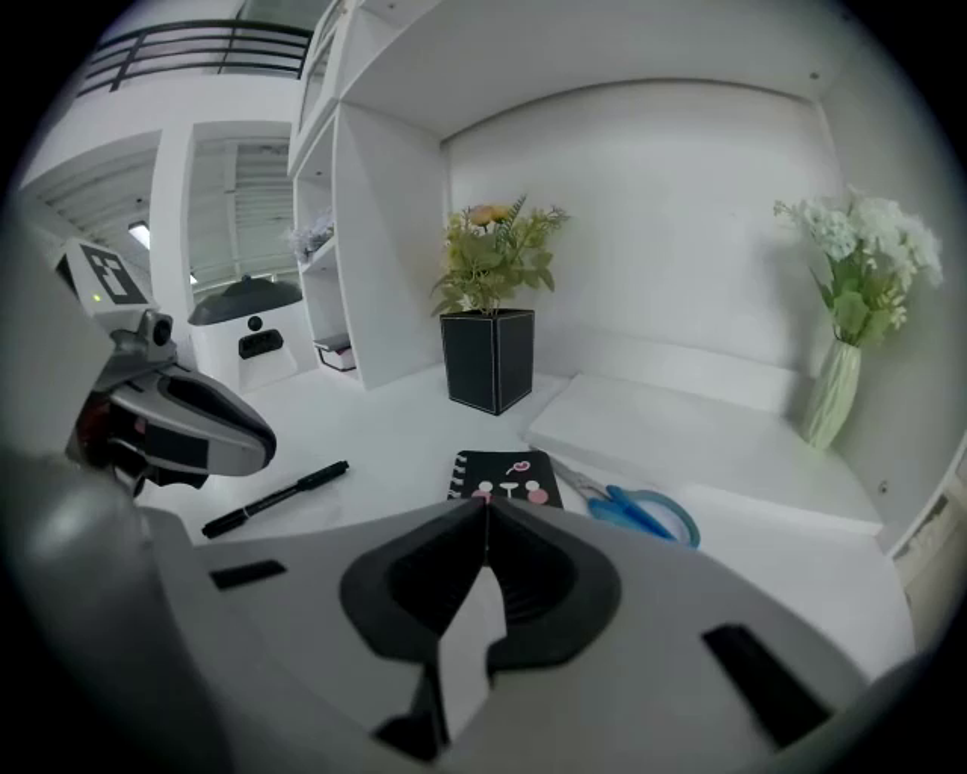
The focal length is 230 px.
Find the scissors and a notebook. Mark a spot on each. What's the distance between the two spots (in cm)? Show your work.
Scissors: at (645, 513), depth ≈ 12.5 cm
Notebook: at (506, 479), depth ≈ 16.9 cm
Gap in the image plane ≈ 9.3 cm
Depth gap = 16.9 - 12.5 = 4.4 cm
Straight-line distance = sqrt(gap in the image plane^2 + depth gap^2) = sqrt(9.3^2 + 4.4^2) = 10.3 cm
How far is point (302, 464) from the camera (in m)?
0.19
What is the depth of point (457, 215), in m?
0.32
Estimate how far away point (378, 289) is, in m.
0.34
